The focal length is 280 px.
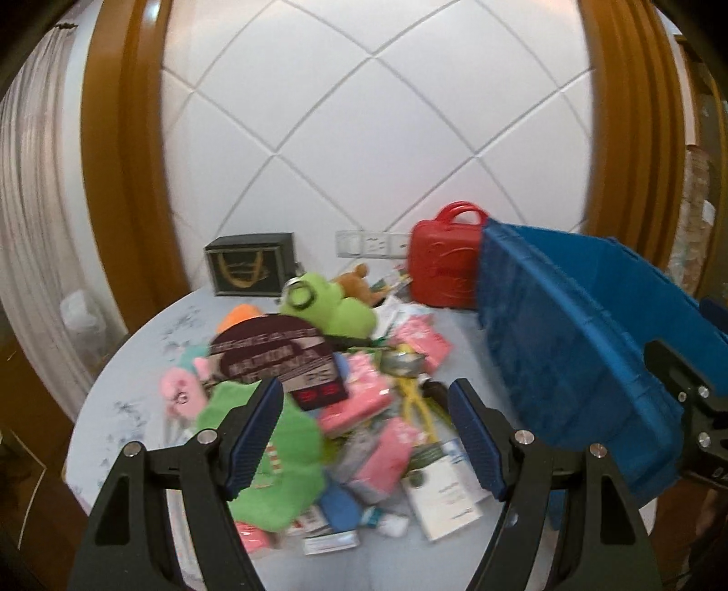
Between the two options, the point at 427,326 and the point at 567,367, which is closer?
the point at 567,367

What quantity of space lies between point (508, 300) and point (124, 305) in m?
1.30

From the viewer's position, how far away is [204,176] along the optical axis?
777 mm

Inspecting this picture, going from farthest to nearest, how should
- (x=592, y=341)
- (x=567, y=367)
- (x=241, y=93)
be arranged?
(x=241, y=93) > (x=567, y=367) > (x=592, y=341)

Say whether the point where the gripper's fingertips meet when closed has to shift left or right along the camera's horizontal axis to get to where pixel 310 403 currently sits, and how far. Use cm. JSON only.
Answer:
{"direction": "left", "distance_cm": 6.8}

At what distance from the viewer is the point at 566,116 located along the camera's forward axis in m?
0.57

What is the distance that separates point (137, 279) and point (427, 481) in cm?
112.9

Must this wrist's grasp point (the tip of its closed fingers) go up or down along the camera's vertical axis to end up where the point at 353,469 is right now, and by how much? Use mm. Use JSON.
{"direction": "down", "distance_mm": 183}

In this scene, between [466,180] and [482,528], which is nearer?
[482,528]

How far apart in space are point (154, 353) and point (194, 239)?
0.48 metres

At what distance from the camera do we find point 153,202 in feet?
2.36

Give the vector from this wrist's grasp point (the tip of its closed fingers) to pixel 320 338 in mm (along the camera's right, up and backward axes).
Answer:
(-61, -14, -278)

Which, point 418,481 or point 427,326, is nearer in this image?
point 418,481

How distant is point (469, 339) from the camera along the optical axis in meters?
0.67

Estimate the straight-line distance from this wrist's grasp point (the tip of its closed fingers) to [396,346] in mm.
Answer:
446

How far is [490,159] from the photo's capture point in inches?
27.84

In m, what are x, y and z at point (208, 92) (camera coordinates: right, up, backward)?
(-0.512, 0.713, -0.620)

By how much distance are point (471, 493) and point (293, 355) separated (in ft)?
1.08

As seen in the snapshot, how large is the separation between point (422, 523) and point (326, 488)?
0.471 ft

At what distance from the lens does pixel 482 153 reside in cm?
70.1

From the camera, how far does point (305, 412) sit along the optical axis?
35.5 centimetres

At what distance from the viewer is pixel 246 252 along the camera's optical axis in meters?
0.77

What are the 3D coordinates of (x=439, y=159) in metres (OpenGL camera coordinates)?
(0.227, 0.432, -0.725)

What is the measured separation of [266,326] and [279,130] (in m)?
0.64

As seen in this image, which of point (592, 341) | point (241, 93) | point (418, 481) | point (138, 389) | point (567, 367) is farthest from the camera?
point (241, 93)

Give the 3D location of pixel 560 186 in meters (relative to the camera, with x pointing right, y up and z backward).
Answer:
(0.671, 0.406, -0.707)

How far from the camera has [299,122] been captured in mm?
690
